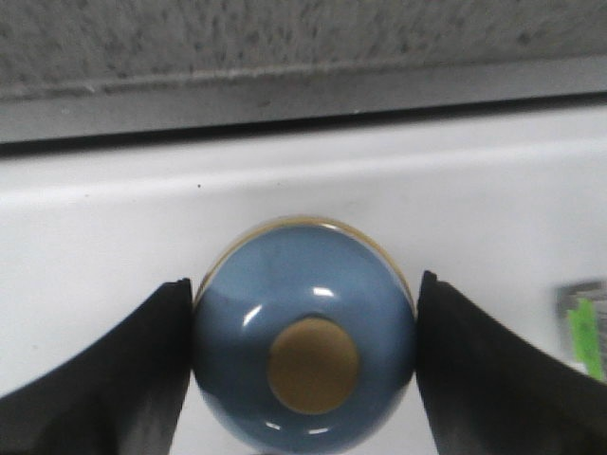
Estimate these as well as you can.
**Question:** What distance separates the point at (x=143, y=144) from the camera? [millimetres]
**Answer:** ~220 mm.

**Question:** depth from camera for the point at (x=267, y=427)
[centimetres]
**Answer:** ~10.1 cm.

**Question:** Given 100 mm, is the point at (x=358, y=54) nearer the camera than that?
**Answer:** Nope.

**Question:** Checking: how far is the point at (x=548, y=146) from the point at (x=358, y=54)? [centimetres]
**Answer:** ~15.0 cm.

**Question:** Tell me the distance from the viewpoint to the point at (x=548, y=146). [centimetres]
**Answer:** ~23.5 cm.

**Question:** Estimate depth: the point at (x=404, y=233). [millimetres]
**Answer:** ~227 mm.

